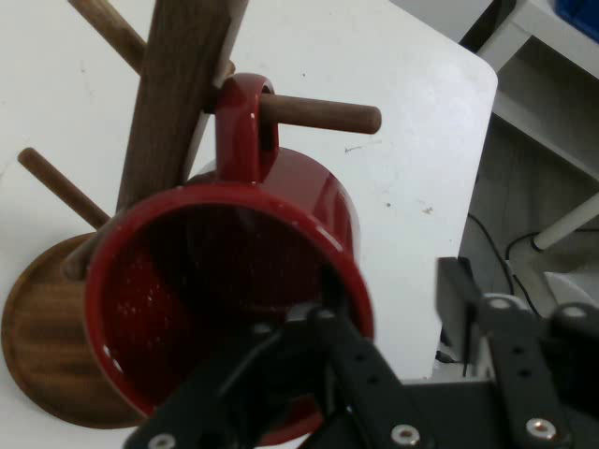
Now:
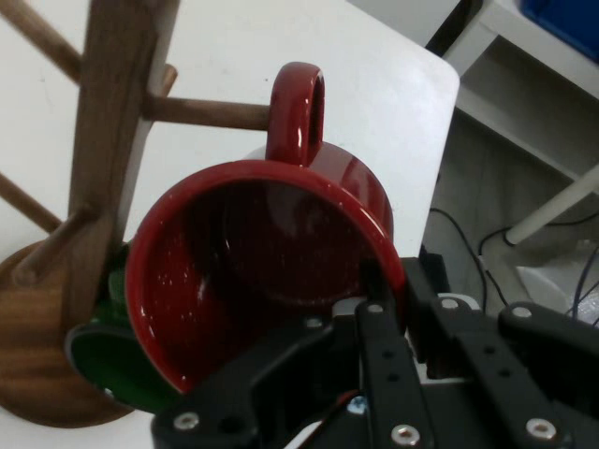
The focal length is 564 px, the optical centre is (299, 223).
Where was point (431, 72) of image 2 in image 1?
[470, 71]
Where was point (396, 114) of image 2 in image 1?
[433, 113]
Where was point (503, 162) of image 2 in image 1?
[531, 165]
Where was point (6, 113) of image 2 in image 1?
[44, 104]
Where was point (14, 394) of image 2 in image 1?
[49, 389]
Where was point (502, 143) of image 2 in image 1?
[531, 146]
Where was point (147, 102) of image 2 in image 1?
[209, 94]
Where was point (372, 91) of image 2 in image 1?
[409, 89]
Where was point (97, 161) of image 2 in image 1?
[153, 153]
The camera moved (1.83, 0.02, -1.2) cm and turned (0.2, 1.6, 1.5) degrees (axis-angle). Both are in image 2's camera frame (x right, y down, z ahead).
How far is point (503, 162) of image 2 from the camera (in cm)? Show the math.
Same point in image 1: (531, 165)
Lens distortion: small
Corrected for the turn = (531, 165) rotated by (-0.2, -1.6, -1.5) degrees = (511, 162)
Shift in x = 511 − 503 = 8 px, too small to triangulate
Depth by eye ≈ 165.0 cm
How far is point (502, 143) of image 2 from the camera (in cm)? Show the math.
Same point in image 1: (531, 146)
Lens distortion: small
Corrected for the turn = (531, 146) rotated by (-0.2, -1.6, -1.5) degrees = (511, 143)
Shift in x = 511 − 502 = 9 px, too small to triangulate
Depth by eye ≈ 169.2 cm
